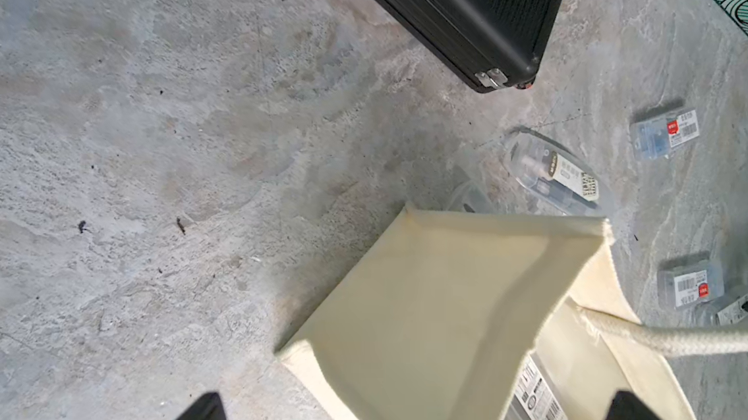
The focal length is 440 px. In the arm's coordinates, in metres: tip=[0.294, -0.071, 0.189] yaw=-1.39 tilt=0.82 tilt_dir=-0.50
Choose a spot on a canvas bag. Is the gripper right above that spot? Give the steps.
Canvas bag: pixel (428, 313)
Spot straight below the gripper: (229, 292)
Error right in the picture ≈ 0.072 m
Error up in the picture ≈ -0.005 m
Picture right, in the arm's axes = (cos(yaw), sin(yaw)) = (cos(-1.39), sin(-1.39)) = (0.180, -0.984)
Picture up, in the arm's axes = (-sin(yaw), cos(yaw)) = (0.984, 0.180)
Move = error right * picture right + error up * picture up = 0.072 * (0.180, -0.984) + (-0.005) * (0.984, 0.180) = (0.008, -0.072) m
New position = tip + move = (0.294, -0.071) + (0.008, -0.072) = (0.302, -0.143) m
Distance to move = sqrt(0.008^2 + (-0.072)^2) = 0.072 m
Lined up (within 0.02 m)? 0.072 >= 0.02, so no
